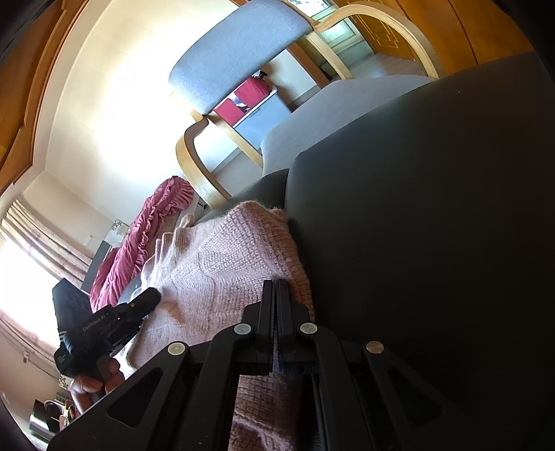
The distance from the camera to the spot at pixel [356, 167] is 14.9cm.
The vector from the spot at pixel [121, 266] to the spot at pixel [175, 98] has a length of 104.7cm.
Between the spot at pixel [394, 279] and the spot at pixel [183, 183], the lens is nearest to the spot at pixel [394, 279].
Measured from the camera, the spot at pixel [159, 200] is 153.0cm away.
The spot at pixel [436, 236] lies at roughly 8.6cm from the camera.
